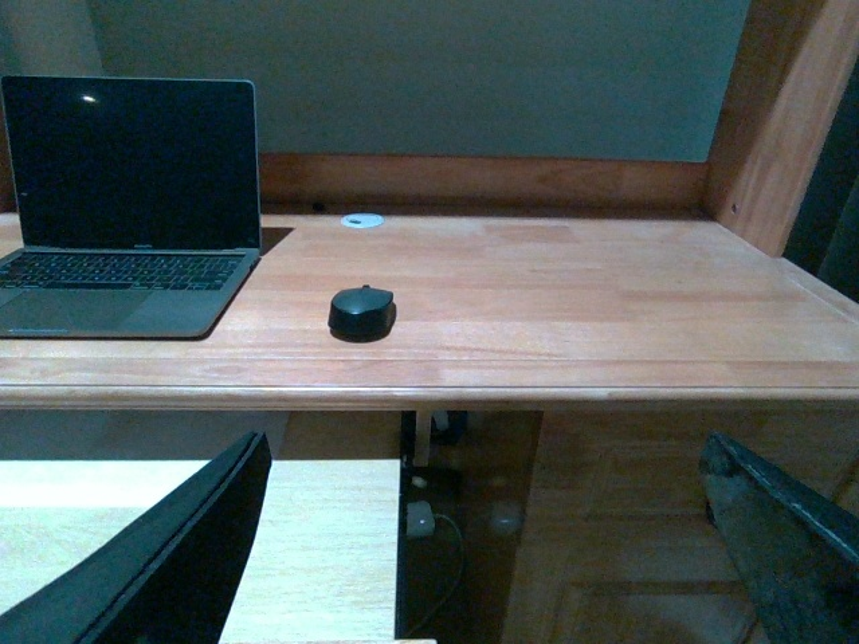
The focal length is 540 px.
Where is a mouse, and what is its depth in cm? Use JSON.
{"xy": [363, 314], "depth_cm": 48.7}
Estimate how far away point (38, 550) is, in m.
0.38
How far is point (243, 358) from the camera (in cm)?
46.7
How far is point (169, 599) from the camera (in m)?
0.07
